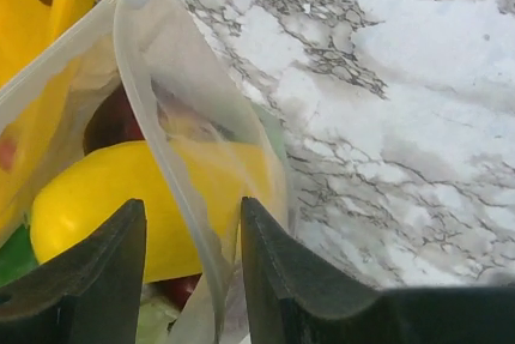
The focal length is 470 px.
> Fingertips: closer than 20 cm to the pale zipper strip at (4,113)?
Yes.
